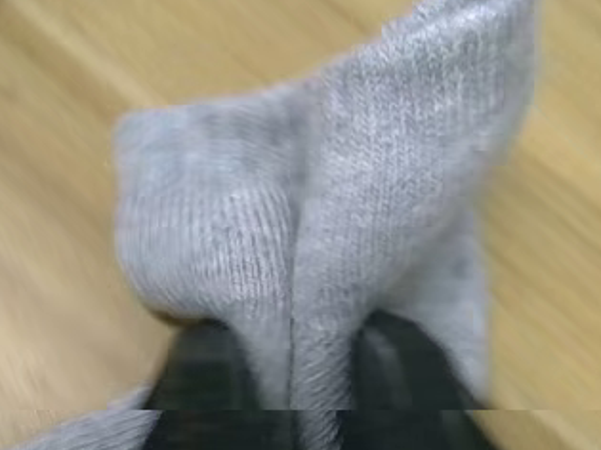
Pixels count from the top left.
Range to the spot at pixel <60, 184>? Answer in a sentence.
Relative to the camera, the spot at pixel <60, 184> sits at a depth of 12.0 centimeters.
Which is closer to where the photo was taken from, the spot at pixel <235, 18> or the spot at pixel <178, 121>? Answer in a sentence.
Weighing the spot at pixel <235, 18> against the spot at pixel <178, 121> for camera distance, the nearer is the spot at pixel <178, 121>.
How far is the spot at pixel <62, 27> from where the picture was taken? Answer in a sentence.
The spot at pixel <62, 27> has a depth from the camera of 13.2 centimeters.
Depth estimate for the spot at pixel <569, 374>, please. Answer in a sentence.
The distance between the lens and the spot at pixel <569, 374> is 12.6 centimeters.
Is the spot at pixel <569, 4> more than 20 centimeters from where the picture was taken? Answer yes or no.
no
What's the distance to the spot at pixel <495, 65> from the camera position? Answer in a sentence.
Measured from the camera, the spot at pixel <495, 65> is 9.3 centimeters away.
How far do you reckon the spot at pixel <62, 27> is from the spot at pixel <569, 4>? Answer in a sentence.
The Euclidean distance from the spot at pixel <62, 27> to the spot at pixel <569, 4> measures 10.2 centimeters.
